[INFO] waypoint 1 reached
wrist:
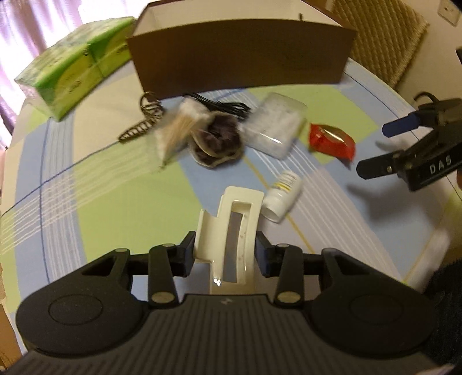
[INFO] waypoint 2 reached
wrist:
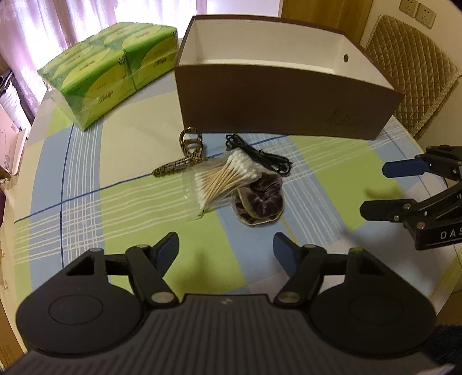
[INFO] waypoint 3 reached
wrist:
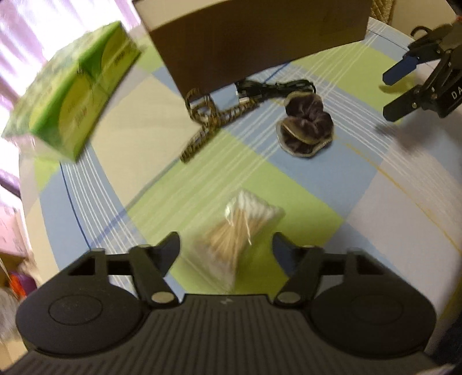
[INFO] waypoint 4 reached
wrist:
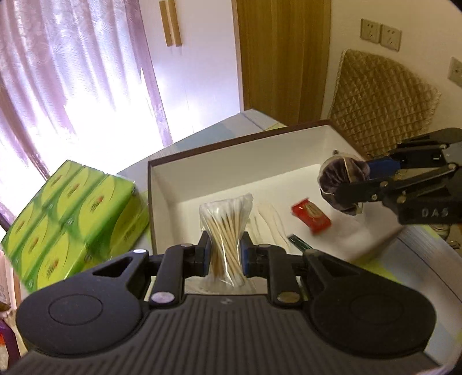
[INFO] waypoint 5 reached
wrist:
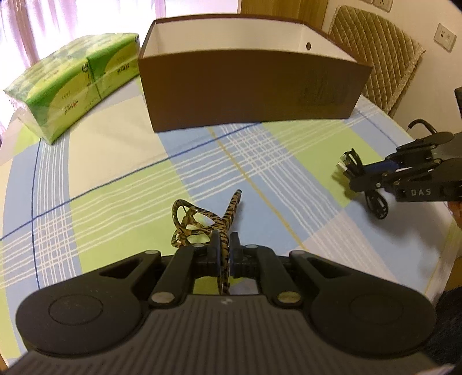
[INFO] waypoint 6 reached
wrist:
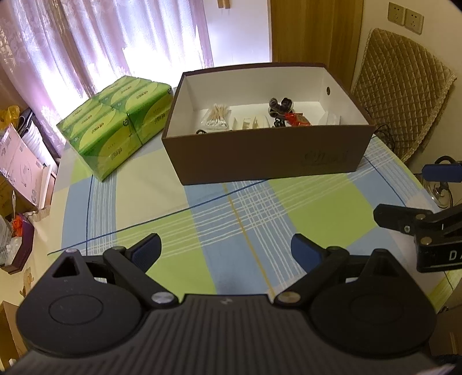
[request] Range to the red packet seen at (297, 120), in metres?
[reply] 0.424 meters, roughly.
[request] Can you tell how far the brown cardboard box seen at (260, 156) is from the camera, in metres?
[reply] I'd say 0.331 meters.
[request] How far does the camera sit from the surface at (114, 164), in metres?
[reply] That's 0.424 meters.
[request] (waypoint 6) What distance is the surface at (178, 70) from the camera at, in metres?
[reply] About 1.361 meters.
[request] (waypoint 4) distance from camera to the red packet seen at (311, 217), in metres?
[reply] I'd say 0.332 meters.
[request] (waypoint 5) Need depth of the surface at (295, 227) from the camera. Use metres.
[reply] About 0.217 meters.
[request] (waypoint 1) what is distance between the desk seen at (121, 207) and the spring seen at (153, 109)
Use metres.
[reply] It's about 0.142 meters.
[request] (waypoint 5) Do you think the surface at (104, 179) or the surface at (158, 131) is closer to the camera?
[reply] The surface at (104, 179) is closer.
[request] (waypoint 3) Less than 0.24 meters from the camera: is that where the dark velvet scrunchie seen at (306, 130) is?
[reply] Yes.
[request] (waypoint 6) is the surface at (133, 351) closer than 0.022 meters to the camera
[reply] No.
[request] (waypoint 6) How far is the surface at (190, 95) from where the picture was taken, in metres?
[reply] The surface at (190, 95) sits about 0.494 meters away.
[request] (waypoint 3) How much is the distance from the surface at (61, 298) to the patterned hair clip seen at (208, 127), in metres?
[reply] About 0.210 meters.
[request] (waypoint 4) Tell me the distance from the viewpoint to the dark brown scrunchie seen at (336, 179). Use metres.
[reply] Somewhere near 0.175 meters.
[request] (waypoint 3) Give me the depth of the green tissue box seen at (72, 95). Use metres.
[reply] Depth: 0.232 meters.
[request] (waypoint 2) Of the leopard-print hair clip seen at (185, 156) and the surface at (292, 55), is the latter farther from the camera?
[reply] Yes.
